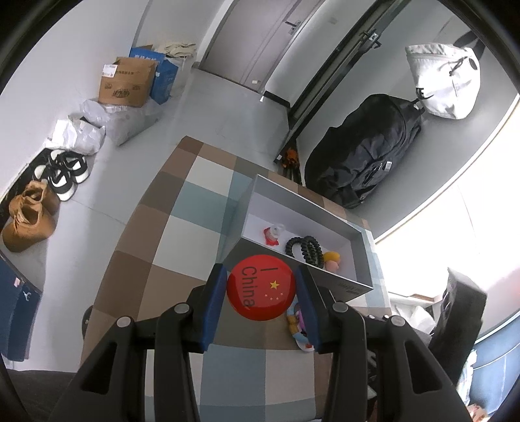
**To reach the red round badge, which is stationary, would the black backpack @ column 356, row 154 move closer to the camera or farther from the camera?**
closer

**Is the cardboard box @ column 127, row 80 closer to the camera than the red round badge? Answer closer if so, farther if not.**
farther

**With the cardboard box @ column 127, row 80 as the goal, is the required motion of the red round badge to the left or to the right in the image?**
left

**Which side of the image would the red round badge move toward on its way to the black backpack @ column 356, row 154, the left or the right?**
right

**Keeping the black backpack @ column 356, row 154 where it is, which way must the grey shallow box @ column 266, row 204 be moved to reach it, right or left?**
right

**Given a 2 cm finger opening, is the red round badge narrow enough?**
no

